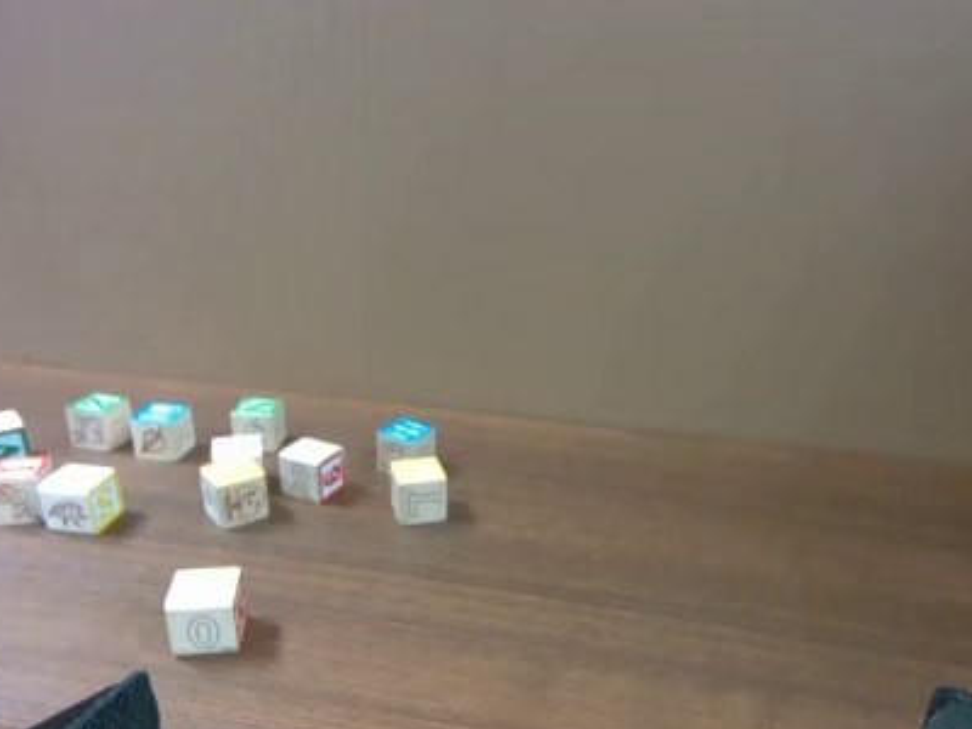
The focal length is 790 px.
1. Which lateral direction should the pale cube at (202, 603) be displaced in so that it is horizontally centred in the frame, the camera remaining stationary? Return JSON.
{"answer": "right"}
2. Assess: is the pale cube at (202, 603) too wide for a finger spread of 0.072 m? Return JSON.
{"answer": false}
